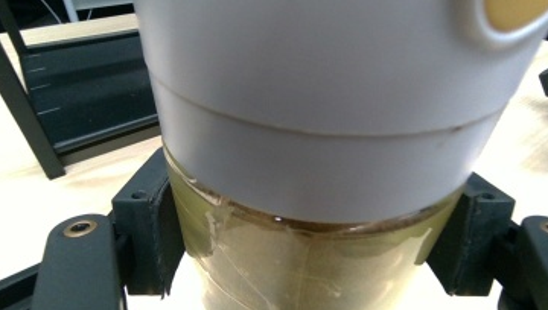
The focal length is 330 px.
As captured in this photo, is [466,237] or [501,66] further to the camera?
[466,237]

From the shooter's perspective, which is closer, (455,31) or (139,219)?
(455,31)

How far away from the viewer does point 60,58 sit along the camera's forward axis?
31.1 cm

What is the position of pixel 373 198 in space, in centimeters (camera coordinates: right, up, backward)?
(1.6, -0.7, -5.4)

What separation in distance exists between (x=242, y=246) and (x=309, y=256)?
13mm

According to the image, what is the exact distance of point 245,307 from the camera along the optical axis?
0.248 feet

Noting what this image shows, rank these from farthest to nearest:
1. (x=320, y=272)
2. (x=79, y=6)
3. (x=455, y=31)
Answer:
1. (x=79, y=6)
2. (x=320, y=272)
3. (x=455, y=31)

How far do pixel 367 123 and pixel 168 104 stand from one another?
0.033 meters

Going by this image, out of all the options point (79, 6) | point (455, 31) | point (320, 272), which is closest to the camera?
point (455, 31)

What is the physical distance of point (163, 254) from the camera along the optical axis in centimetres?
7.7

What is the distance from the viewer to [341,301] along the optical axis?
6.9 cm

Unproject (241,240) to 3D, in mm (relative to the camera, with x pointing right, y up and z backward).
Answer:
(-6, -16, -63)

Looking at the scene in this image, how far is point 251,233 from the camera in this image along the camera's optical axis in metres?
0.061

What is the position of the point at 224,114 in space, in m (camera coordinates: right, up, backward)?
(-0.007, 0.006, -0.048)

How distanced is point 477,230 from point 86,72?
1.049 ft

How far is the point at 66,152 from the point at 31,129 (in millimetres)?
29

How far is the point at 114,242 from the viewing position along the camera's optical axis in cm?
6.6

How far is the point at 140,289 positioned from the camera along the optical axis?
3.07 inches

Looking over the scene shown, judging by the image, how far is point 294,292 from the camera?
68mm

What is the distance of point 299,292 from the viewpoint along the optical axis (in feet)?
0.221

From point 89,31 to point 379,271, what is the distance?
0.473m

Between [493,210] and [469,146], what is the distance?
0.028 meters

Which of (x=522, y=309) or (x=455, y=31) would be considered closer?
(x=455, y=31)
